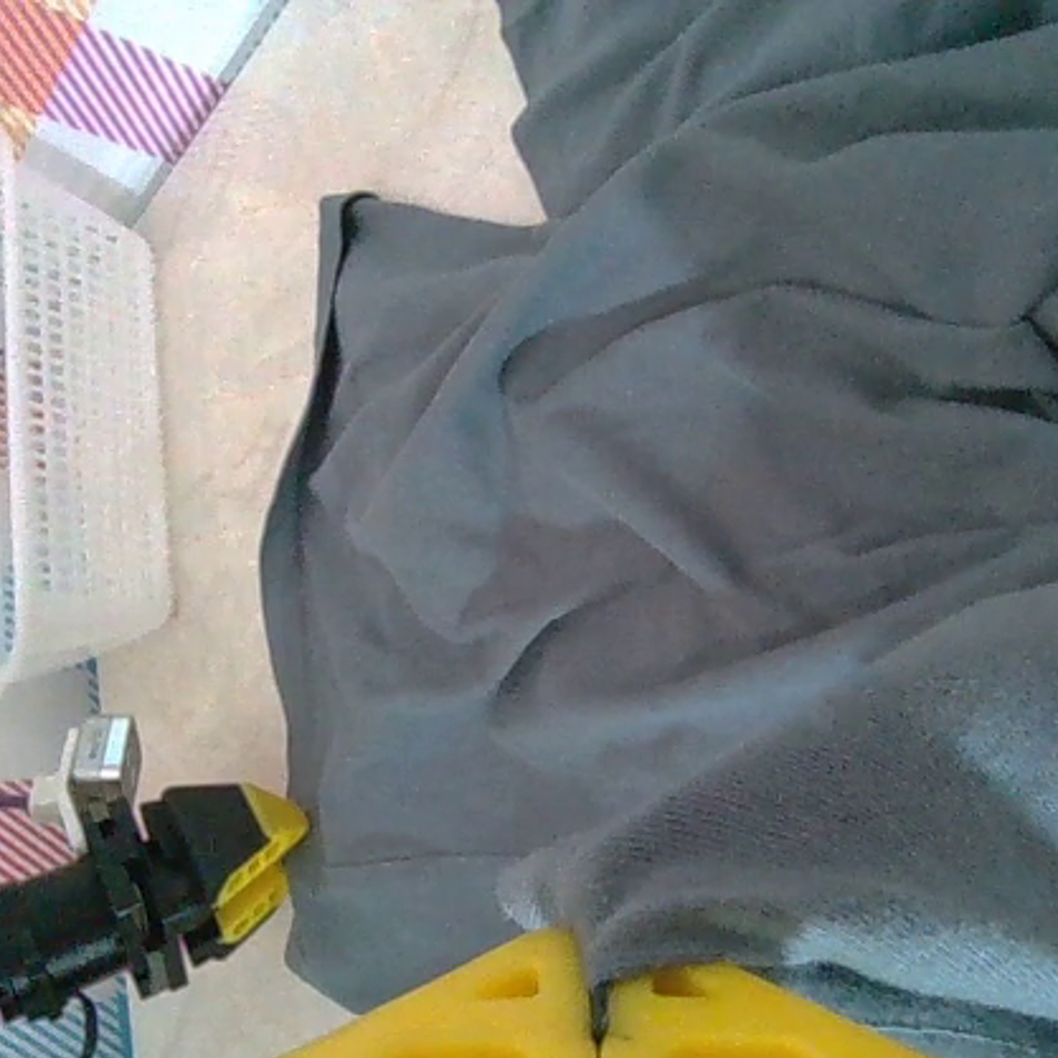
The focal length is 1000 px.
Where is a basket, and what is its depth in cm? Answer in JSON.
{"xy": [39, 463], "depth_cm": 57.5}
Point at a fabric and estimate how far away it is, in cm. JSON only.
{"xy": [833, 551], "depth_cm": 27.8}
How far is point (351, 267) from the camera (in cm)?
47.8
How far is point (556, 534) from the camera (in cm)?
36.0
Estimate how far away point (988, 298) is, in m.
0.245
